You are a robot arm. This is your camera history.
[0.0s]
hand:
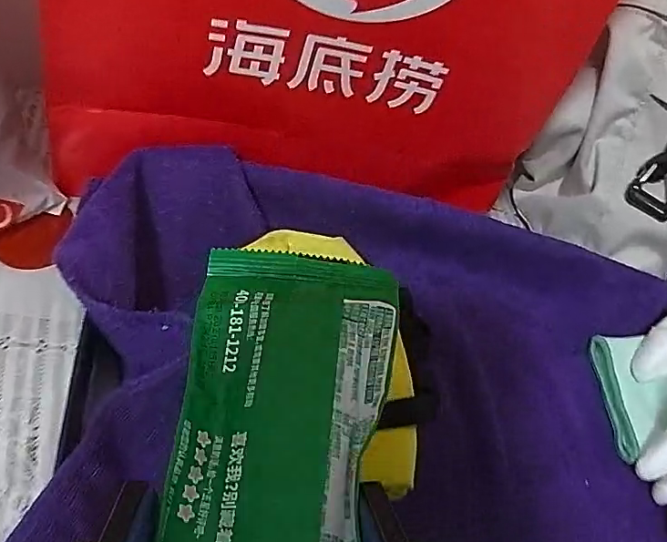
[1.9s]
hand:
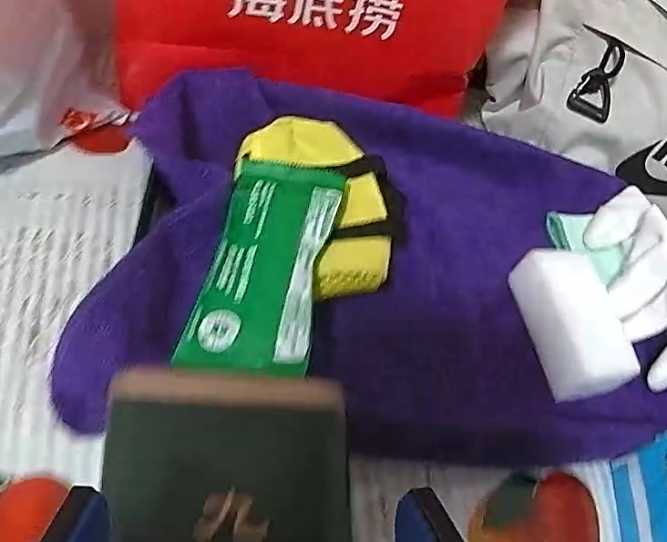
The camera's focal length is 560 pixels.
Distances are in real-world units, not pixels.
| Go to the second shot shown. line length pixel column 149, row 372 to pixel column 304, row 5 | 22.9 cm. |
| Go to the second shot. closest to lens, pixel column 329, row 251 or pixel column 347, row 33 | Pixel column 329, row 251. |
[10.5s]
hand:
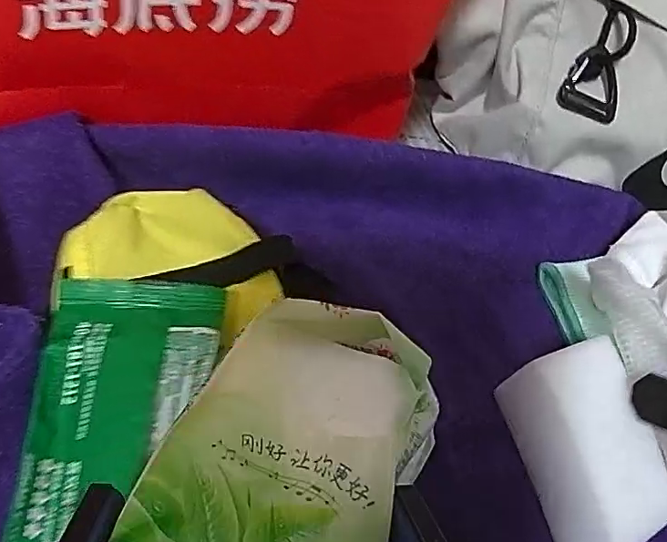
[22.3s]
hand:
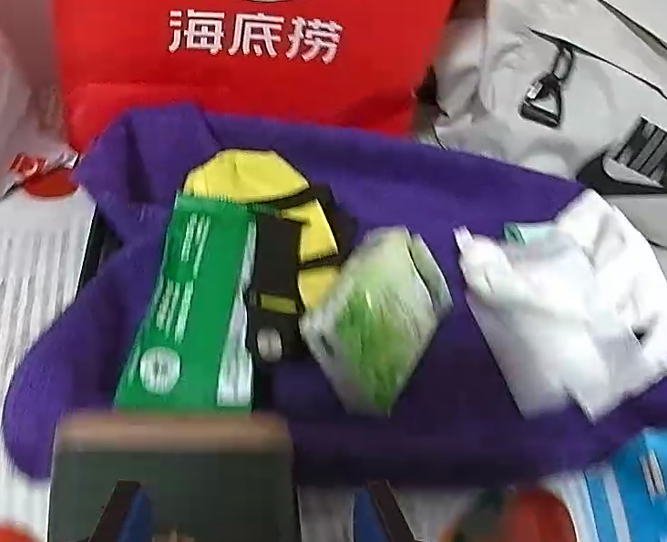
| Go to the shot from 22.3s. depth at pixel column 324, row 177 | 35.5 cm. |
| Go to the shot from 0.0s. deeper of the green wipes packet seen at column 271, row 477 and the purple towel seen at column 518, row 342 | The purple towel. |
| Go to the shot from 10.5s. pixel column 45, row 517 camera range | 12.2 cm. |
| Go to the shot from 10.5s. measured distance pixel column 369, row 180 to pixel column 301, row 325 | 12.4 cm. |
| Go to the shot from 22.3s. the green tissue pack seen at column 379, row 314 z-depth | 24.2 cm. |
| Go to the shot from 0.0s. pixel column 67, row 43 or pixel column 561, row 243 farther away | Pixel column 561, row 243. |
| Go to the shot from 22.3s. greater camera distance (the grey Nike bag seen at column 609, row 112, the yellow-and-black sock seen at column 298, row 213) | The grey Nike bag. |
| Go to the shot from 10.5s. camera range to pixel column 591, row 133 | 26.4 cm. |
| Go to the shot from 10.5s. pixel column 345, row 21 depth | 19.7 cm. |
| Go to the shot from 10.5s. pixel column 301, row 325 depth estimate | 13.2 cm. |
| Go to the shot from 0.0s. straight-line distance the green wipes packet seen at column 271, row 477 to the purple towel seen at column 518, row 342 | 19.8 cm. |
